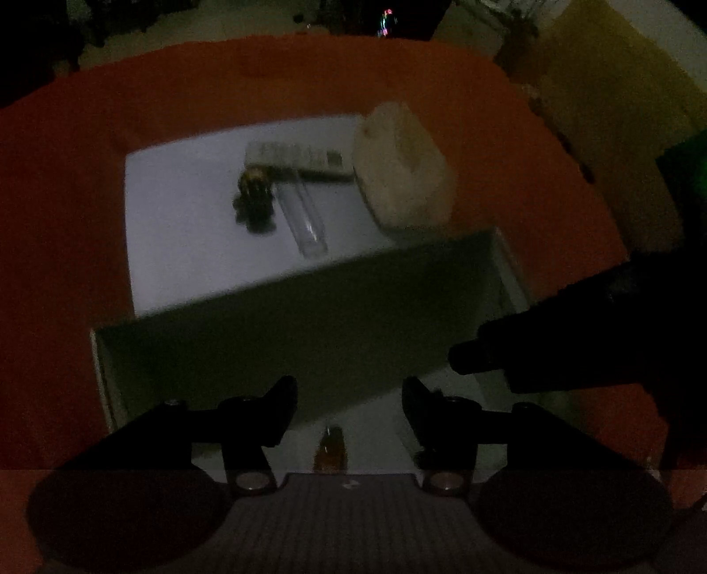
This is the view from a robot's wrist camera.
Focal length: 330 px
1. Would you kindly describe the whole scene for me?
In a dimly lit room, a dark gripper hovers over an open, pale box standing on an orange-red surface. Beyond the box, a white sheet or panel holds a few small items, including a clear tube-like object, a small dark object, a pale oblong item and a crumpled cream-coloured item. An orange-brown object lies inside the box between the gripper's fingers.
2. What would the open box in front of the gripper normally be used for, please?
Holding or storing things.
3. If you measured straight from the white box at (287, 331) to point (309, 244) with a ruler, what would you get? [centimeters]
9.3
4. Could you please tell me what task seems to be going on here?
A gripper seems to be moving small objects into or out of an open box.
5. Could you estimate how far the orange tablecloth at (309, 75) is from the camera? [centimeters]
52.4
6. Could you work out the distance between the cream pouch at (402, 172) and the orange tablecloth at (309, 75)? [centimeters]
37.9
